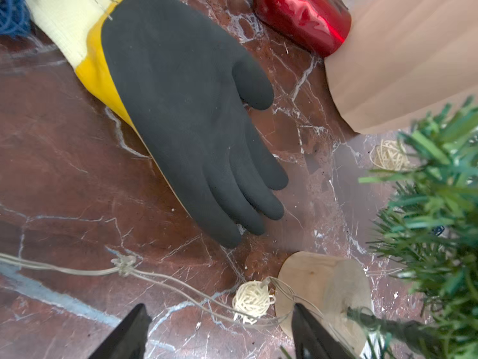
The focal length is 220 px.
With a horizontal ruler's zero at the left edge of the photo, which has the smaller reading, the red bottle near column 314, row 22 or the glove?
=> the glove
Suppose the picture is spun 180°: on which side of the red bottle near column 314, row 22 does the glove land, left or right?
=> right
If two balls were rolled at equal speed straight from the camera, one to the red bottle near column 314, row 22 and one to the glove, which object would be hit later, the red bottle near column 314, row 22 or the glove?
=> the red bottle
